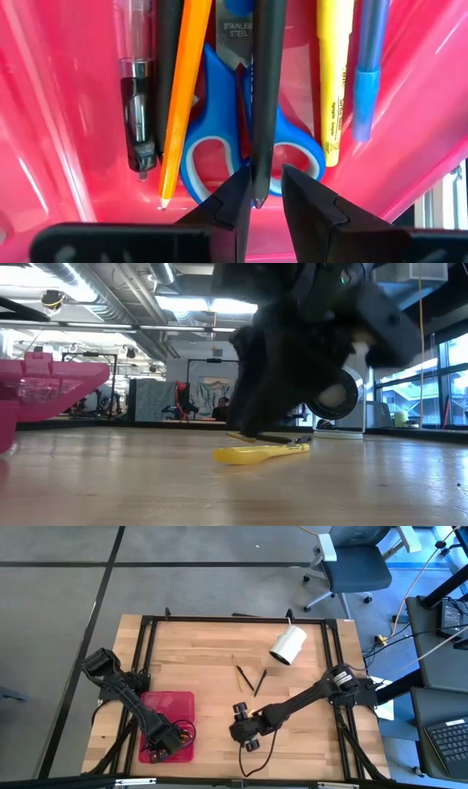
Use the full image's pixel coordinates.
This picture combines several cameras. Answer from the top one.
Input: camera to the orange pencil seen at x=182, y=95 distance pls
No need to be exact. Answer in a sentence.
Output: Looking through the camera, the orange pencil seen at x=182, y=95 is about 0.09 m away.
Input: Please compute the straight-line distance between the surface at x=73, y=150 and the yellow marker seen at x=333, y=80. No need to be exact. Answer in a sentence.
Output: The distance separating the surface at x=73, y=150 and the yellow marker seen at x=333, y=80 is roughly 0.12 m.
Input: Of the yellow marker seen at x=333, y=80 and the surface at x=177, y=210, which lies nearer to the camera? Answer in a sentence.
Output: In the depth comparison of the yellow marker seen at x=333, y=80 and the surface at x=177, y=210, the closer one is the yellow marker seen at x=333, y=80.
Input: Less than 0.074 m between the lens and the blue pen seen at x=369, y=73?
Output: No.
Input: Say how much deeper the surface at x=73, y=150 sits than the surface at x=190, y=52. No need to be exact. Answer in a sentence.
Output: The depth gap between the surface at x=190, y=52 and the farther surface at x=73, y=150 is 0.03 m.
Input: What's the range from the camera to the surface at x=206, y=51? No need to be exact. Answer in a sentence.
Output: Measured from the camera, the surface at x=206, y=51 is 0.08 m away.
